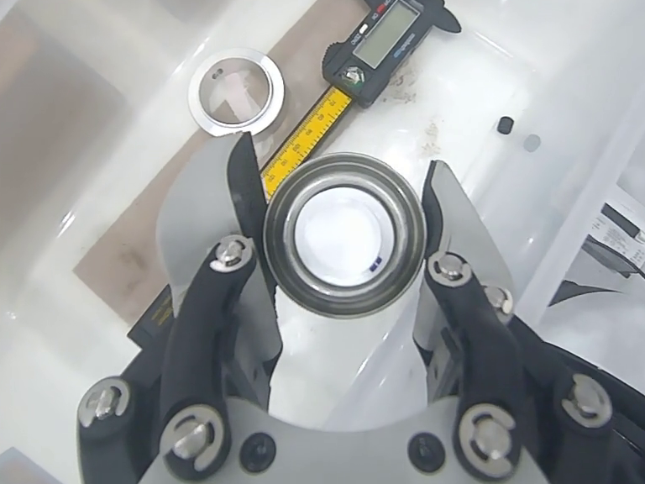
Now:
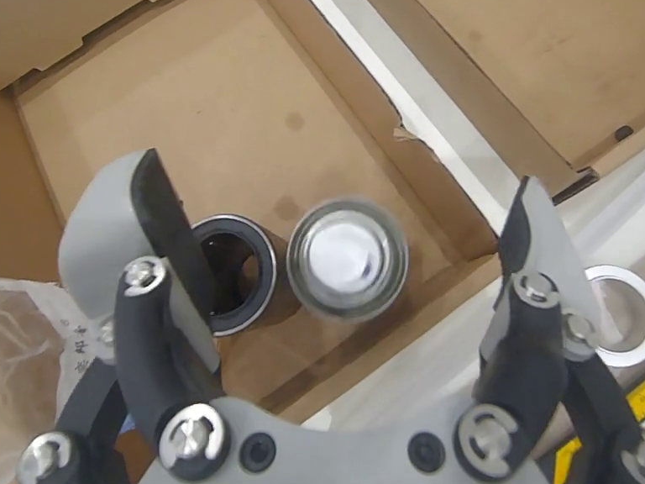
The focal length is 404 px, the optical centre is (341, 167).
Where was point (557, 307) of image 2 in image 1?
on the gripper
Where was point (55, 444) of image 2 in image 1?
on the gripper
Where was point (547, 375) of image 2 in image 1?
on the gripper
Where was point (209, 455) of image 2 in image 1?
on the gripper
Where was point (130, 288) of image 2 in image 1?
on the gripper
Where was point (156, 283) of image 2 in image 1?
on the gripper
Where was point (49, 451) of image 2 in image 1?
on the gripper
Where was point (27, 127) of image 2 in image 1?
out of view
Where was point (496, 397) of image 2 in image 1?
on the gripper
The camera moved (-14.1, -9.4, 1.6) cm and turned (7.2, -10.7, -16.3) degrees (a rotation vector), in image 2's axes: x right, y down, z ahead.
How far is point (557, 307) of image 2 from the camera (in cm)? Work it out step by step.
Same point in image 1: it moves with the camera, so can't triangulate
Depth ≈ 8.4 cm
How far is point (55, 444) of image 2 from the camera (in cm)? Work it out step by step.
Same point in image 1: it moves with the camera, so can't triangulate
Depth ≈ 7.1 cm
